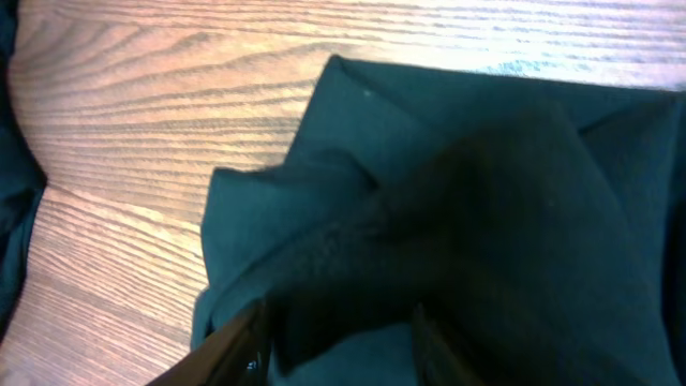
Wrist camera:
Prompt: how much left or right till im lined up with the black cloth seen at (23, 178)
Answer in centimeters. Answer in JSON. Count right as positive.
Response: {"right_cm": -23.5}

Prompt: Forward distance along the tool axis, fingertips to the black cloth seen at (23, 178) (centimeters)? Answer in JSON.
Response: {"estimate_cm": 16.2}

